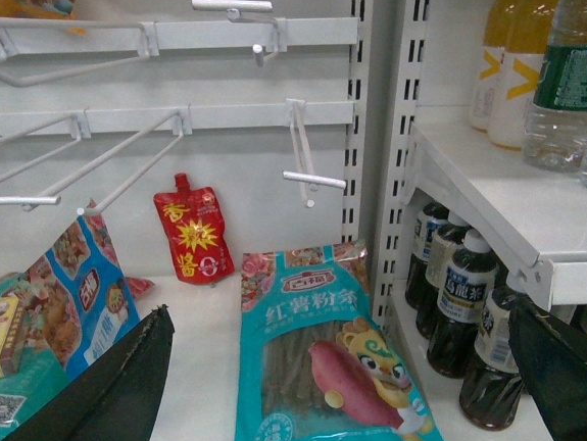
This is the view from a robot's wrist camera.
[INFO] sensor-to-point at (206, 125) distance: 53.9 cm
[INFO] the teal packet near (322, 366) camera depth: 43.6 cm
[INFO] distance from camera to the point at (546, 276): 26.9 cm
